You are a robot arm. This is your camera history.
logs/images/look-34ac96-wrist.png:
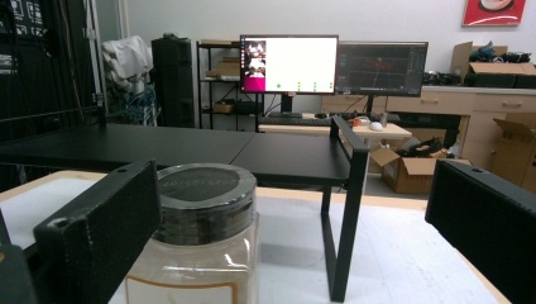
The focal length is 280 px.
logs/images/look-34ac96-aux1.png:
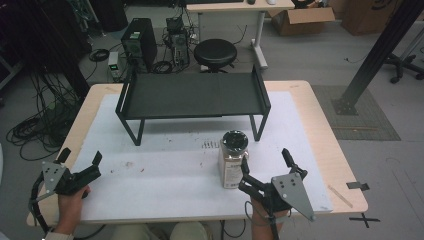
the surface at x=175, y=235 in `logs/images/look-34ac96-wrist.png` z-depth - 0.13 m
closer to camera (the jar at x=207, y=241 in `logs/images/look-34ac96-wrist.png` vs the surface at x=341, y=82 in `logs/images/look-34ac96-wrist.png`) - the jar at x=207, y=241 in `logs/images/look-34ac96-wrist.png`
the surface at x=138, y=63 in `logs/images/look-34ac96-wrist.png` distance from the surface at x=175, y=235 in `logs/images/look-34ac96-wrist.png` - 2.95 m
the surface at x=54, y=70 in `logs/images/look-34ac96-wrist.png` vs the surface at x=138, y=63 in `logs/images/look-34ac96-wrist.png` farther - the surface at x=138, y=63 in `logs/images/look-34ac96-wrist.png`
